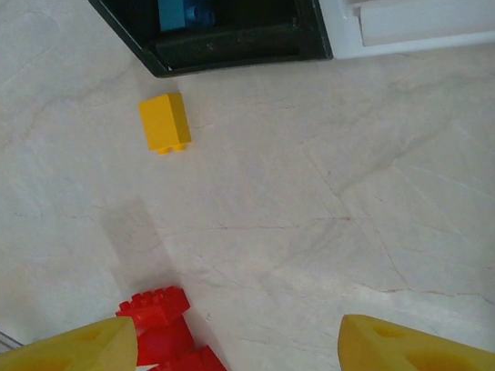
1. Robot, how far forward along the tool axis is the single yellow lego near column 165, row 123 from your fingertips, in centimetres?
19.6
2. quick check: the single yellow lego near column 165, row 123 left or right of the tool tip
left
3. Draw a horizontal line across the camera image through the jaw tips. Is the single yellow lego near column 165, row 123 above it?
yes
